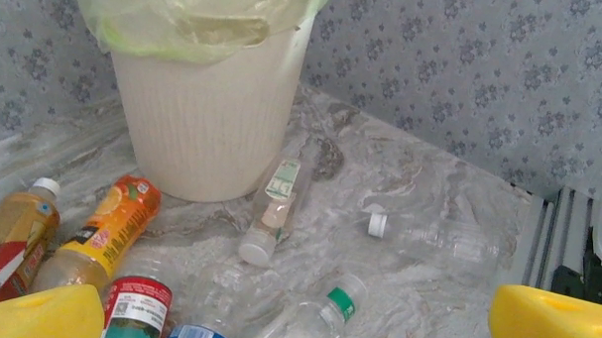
Question: Were the orange bottle at pixel (111,231) moved across to the gripper's other side, would it appear left of the gripper in the image?
Answer: no

Question: To shove the bin at pixel (206,121) toward the middle of the image, which side of it do you press on, right or left?
Answer: left

Question: A gripper heading camera-right to come level with the orange bottle at pixel (111,231) halts here. Which error is this, stopped short or overshot?
Answer: overshot

